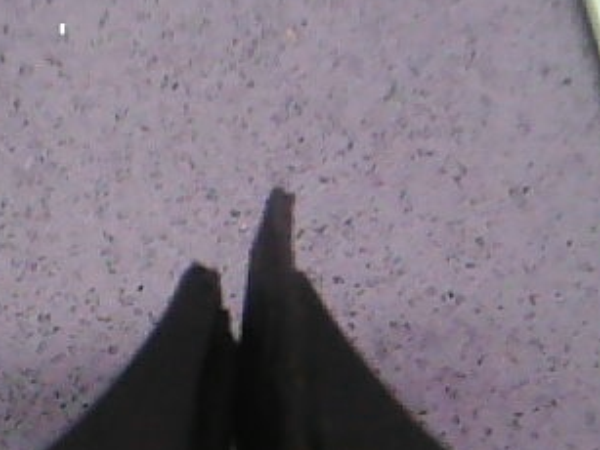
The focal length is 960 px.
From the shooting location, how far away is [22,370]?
0.275 metres

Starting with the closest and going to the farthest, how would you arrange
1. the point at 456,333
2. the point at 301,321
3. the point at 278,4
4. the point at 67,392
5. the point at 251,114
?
the point at 301,321, the point at 67,392, the point at 456,333, the point at 251,114, the point at 278,4

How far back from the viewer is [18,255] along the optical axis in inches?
11.36

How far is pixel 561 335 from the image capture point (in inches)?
11.81

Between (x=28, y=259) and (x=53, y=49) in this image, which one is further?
(x=53, y=49)

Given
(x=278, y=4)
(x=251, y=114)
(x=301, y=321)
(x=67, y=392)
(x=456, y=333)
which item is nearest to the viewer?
(x=301, y=321)

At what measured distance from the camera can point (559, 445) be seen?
28.7 cm

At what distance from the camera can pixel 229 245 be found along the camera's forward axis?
0.978ft

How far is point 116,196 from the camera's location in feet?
0.985

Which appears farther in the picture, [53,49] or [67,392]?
[53,49]

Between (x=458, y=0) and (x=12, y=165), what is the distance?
0.169m

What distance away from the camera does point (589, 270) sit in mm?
310

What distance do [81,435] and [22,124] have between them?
9.62 inches

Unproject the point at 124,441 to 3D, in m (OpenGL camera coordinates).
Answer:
(-0.014, -0.017, -0.078)

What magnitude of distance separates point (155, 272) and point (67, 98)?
68 millimetres

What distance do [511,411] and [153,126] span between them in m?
0.140

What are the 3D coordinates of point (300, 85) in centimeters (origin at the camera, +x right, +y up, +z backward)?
(0.0, 4.8, -32.6)

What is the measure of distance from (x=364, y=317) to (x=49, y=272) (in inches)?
3.76

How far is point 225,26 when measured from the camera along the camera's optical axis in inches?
13.07

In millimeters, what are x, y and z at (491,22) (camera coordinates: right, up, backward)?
(70, 74, -347)

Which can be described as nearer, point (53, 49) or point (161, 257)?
point (161, 257)

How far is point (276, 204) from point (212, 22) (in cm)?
21.0

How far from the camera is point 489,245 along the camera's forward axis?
12.17 inches
